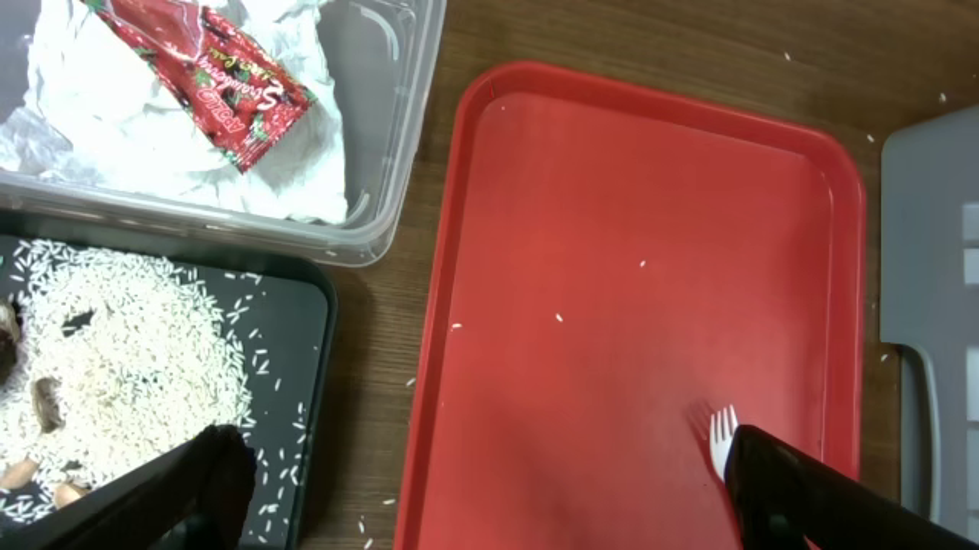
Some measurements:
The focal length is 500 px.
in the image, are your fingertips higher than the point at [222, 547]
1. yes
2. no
1
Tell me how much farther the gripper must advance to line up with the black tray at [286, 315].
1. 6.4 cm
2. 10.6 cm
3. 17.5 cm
3
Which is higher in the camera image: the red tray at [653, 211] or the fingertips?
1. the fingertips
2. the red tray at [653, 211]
2
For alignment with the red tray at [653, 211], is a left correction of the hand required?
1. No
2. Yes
1
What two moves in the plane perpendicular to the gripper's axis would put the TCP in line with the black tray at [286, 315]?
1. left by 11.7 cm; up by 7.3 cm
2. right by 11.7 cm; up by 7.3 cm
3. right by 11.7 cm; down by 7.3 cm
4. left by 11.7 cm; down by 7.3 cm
4
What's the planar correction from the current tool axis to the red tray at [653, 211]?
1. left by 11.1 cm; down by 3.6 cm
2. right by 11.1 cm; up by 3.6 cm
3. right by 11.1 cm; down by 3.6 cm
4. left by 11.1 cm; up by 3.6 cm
3
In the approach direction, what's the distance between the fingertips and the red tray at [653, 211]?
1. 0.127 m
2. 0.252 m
2
